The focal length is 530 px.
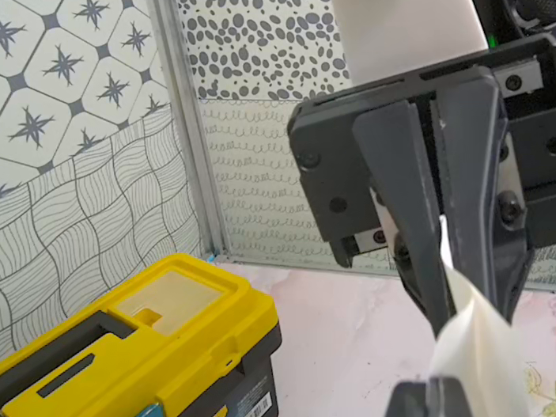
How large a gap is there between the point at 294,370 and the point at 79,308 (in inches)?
12.45

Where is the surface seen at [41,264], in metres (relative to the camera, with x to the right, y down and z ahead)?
(-0.286, 0.057, 0.819)

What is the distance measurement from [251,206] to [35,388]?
529mm

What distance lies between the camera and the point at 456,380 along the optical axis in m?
0.094

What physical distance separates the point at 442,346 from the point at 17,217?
2.465 ft

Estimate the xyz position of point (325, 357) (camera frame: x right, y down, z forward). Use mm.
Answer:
(73, 184, 773)

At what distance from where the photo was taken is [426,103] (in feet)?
0.542

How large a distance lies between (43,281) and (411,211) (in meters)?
0.757

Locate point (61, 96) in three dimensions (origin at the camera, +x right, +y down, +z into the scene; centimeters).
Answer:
(-27.8, -15.0, 81.1)

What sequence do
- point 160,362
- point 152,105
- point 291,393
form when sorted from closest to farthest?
point 160,362
point 291,393
point 152,105

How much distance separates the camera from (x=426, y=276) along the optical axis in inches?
5.24

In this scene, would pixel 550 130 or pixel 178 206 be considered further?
pixel 178 206

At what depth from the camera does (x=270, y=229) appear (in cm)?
106.3

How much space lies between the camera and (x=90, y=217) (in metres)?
0.877

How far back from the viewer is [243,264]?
111.7cm

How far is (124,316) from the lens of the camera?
64.0cm

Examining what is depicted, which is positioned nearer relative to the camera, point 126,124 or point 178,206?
point 126,124

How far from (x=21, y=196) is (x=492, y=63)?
716 millimetres

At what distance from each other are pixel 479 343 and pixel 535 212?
3.64 inches

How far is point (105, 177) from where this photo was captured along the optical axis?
89.5 cm

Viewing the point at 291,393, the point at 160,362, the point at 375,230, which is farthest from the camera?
the point at 291,393

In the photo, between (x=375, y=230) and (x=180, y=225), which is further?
(x=180, y=225)

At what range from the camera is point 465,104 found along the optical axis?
153 millimetres
